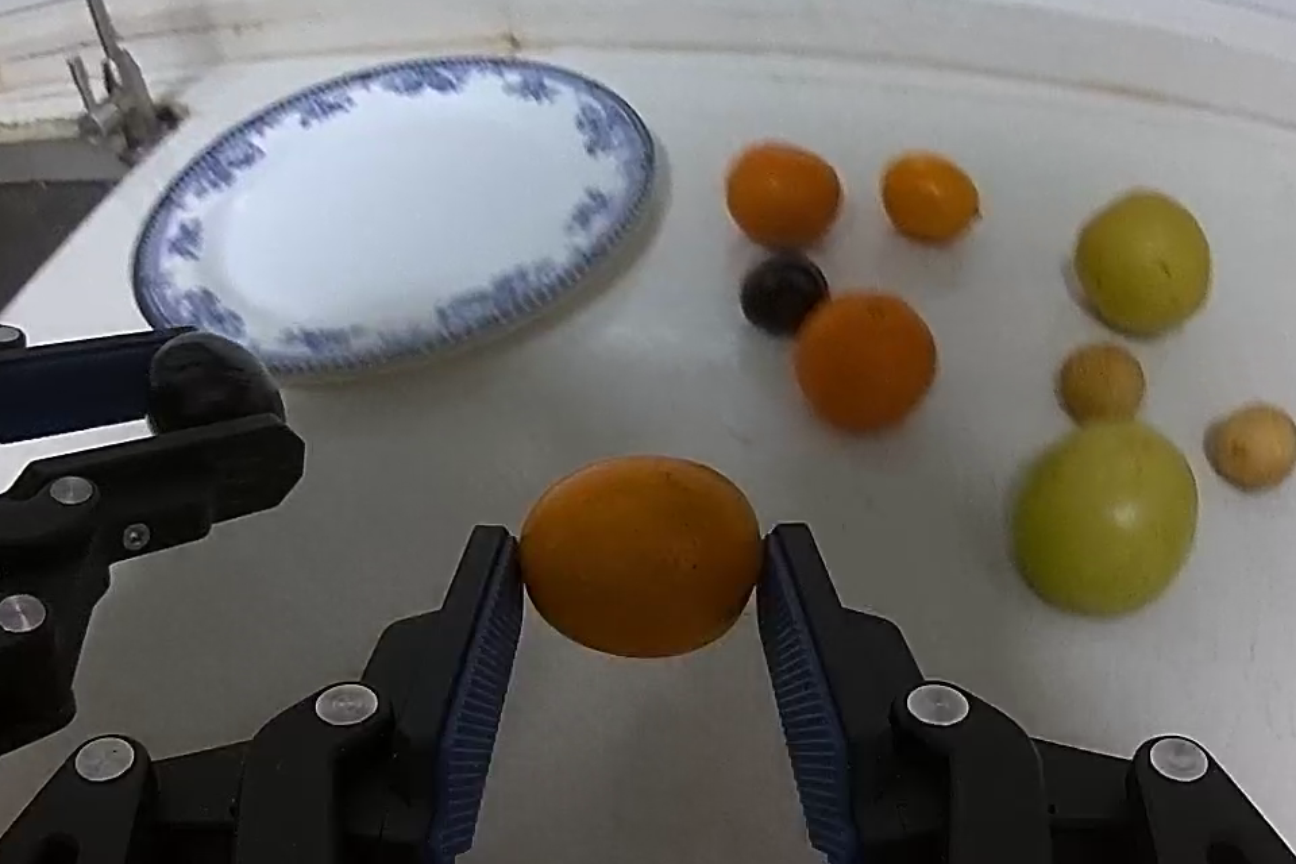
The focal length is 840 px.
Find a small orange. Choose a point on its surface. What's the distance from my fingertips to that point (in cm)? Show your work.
Where the fingertips would meet: at (645, 549), depth ≈ 12.9 cm
Small orange: at (863, 354), depth ≈ 21.0 cm
Ahead = object depth − fingertip depth = 21.0 − 12.9 = 8.1 cm
Right of the fingertips ≈ 5.7 cm
Down from the fingertips ≈ -2.8 cm
Total distance = √(ahead² + right² + down²) = √(8.1² + 5.7² + (-2.8)²) = 10.3 cm
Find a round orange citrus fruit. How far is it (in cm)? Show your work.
Pixel: (637, 550)
Edges: (520, 556), (760, 556)
Size in pixels = 760 − 520 = 240 px
True size ≈ 3.2 cm
Distance from the camera = focal length × true size / size in pixels = 840 × 3.2 / 240 = 11.2 cm
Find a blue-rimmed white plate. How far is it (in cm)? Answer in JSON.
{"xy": [412, 208], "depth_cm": 31.6}
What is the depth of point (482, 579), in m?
0.10
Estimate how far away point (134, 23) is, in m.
0.46
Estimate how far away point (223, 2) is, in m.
0.44
